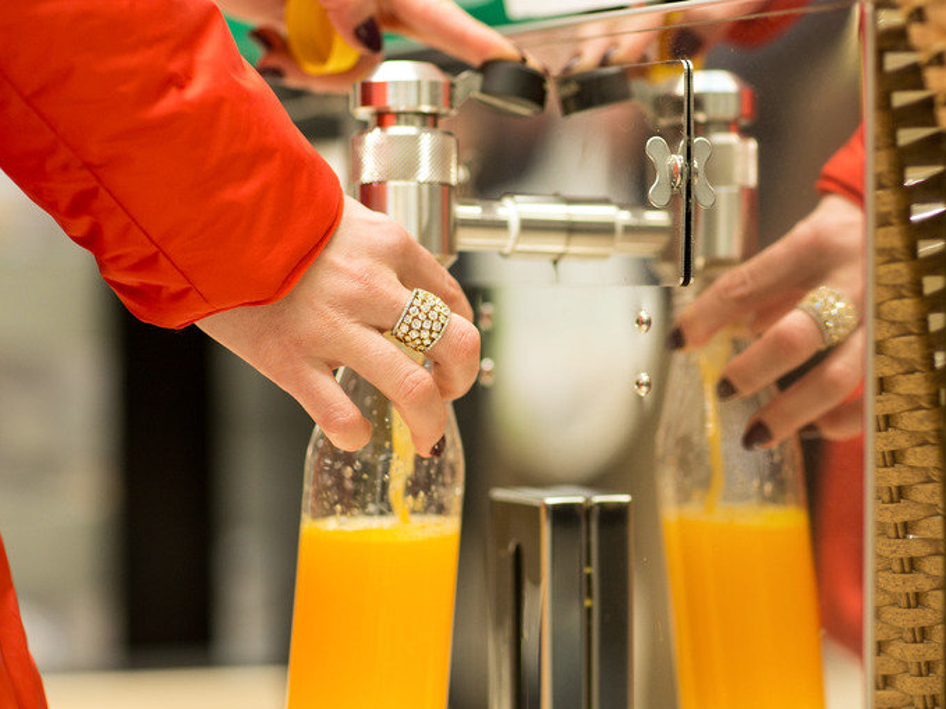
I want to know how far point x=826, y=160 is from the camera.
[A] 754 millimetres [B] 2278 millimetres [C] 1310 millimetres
A
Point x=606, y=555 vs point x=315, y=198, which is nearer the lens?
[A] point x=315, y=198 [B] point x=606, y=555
A
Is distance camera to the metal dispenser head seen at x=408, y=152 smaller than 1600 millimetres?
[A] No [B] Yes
B
